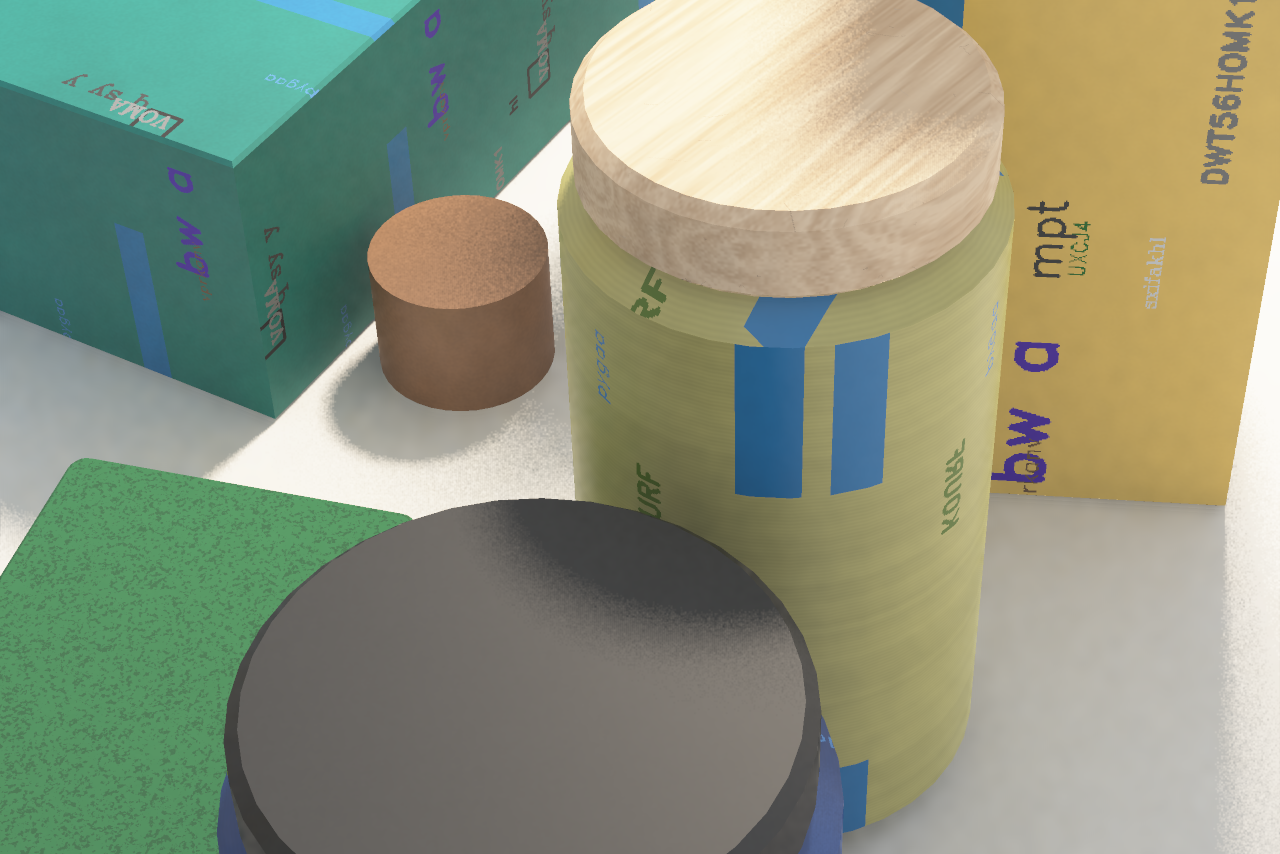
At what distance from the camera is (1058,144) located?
43.4 cm

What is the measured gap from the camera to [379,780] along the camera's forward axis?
1.057 ft

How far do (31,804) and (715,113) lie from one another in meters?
0.158

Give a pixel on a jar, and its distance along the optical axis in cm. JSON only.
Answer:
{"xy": [802, 333], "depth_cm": 35.2}

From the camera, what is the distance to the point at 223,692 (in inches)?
16.82

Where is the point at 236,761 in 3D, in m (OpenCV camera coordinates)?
(-0.051, 0.042, 0.326)

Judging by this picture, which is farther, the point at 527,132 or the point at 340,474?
the point at 527,132

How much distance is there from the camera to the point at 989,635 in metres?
0.465

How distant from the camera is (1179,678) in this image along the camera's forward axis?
0.456 metres

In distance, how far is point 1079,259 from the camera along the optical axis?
17.72 inches

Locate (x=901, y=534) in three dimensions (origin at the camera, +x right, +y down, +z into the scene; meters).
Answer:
(0.039, 0.016, 0.382)

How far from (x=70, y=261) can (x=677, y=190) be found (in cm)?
20.6

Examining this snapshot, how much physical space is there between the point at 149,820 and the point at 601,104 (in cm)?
13.8

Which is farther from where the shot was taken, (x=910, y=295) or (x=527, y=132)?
(x=527, y=132)

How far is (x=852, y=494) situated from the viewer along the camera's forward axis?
1.221ft

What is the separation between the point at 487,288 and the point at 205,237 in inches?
2.15

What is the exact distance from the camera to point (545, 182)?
566mm

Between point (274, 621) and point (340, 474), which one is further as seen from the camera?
point (340, 474)
